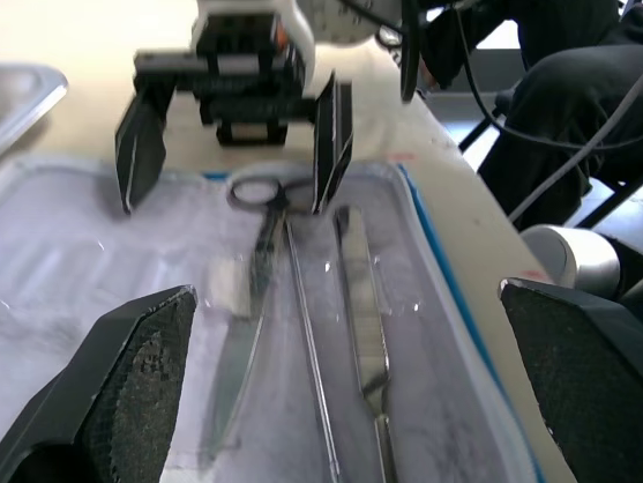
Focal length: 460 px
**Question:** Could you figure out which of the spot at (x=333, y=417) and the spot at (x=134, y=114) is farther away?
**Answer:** the spot at (x=134, y=114)

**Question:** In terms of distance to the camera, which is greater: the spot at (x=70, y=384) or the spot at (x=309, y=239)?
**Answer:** the spot at (x=309, y=239)

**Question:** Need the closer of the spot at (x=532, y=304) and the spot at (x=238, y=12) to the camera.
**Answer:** the spot at (x=532, y=304)

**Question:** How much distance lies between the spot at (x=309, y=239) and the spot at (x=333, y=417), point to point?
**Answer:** around 8cm

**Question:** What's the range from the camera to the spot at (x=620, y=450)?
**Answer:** around 7cm

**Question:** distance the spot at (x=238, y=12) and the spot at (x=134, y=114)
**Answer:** around 7cm

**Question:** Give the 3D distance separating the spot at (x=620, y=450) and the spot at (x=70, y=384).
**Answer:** around 8cm

